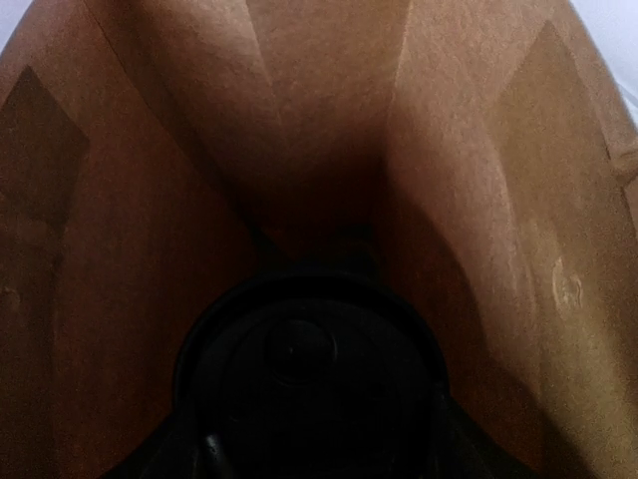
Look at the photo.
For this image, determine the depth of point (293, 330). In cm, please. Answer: 9.3 cm
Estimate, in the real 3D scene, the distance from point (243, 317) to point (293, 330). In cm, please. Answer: 1.5 cm
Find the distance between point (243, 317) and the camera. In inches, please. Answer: 3.7 in
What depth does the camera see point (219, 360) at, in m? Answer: 0.090 m
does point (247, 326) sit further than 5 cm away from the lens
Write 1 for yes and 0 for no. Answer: 1
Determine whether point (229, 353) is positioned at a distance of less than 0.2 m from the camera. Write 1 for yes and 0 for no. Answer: 1
